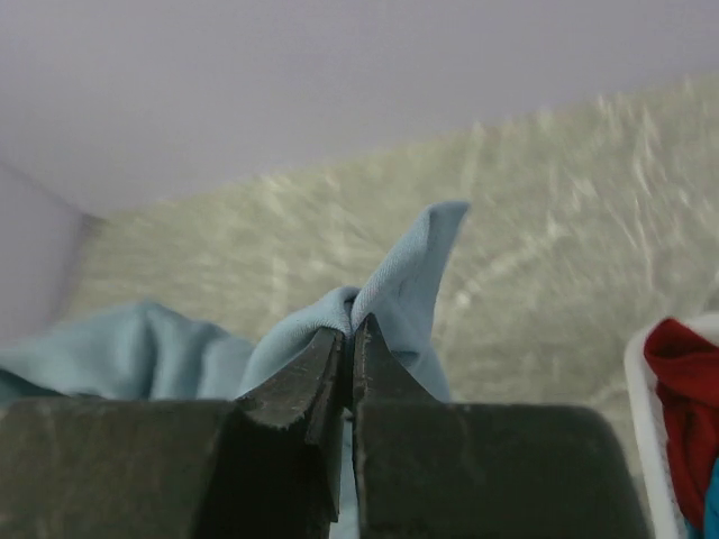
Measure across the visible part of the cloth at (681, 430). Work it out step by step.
Actual size ≈ 13.5 cm
Edge pixels: (681, 325), (681, 510)
Size in pixels = 510 - 325 = 185 px
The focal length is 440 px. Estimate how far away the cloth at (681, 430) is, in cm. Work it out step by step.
Distance from the camera = focal length · actual size / size in pixels = 440 · 13.5 / 185 = 32.1 cm
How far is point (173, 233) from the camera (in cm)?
79.5
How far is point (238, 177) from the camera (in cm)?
78.3
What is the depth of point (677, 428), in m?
0.355
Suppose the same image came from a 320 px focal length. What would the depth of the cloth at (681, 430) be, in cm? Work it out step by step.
Distance from the camera = focal length · actual size / size in pixels = 320 · 13.5 / 185 = 23.4 cm
